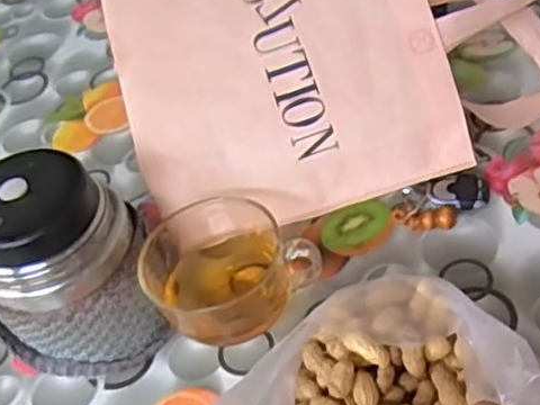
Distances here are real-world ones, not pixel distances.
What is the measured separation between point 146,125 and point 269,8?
13.4 centimetres

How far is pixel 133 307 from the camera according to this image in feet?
1.78

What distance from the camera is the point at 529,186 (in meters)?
0.59

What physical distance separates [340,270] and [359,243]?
0.03 metres

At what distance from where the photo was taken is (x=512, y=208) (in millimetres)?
581

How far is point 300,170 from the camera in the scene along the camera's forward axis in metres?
0.58

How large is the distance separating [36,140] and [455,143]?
436mm

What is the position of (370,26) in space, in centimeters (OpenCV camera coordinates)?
(8.1, -13.5, 57.4)

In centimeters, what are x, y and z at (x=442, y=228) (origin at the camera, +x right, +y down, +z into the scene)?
(14.1, 2.2, 57.6)

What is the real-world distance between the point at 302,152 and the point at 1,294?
23.6 cm

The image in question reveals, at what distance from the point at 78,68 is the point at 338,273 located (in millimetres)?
430

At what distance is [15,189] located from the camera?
507 millimetres

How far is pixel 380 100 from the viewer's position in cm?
57.2

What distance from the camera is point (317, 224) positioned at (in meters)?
0.63

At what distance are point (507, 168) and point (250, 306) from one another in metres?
0.25

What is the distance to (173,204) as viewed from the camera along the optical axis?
22.85 inches

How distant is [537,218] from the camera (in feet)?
1.86

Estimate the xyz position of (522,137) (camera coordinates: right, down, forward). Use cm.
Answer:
(22.4, -5.7, 62.6)
